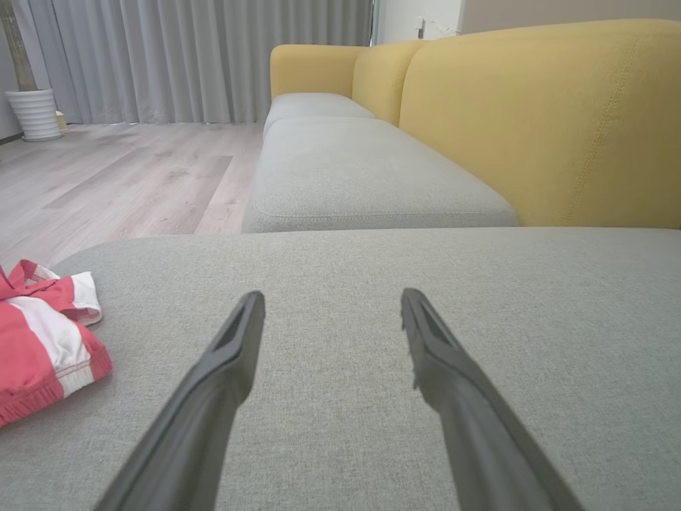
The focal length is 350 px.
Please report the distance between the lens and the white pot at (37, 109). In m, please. 2.604
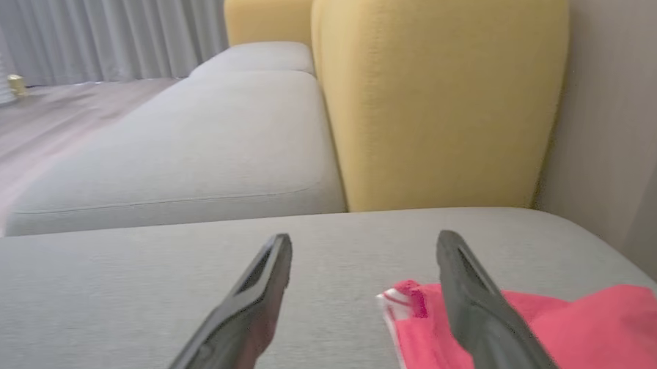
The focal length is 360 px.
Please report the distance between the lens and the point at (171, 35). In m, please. 3.538
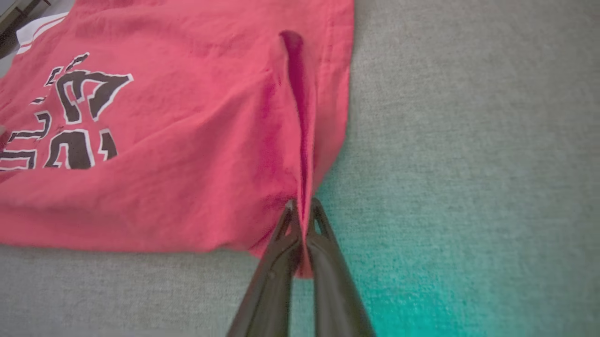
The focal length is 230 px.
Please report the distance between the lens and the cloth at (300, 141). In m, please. 0.103
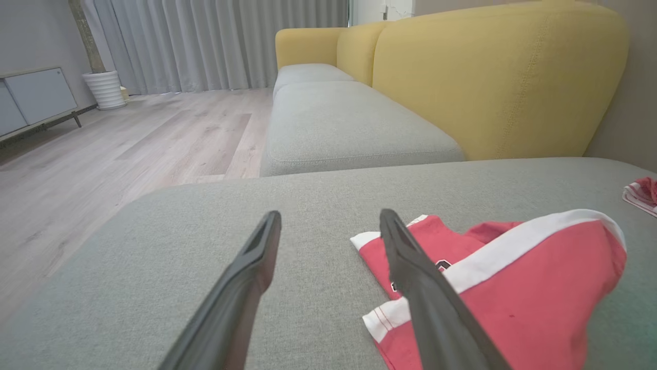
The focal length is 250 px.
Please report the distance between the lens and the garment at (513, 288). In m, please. 0.192
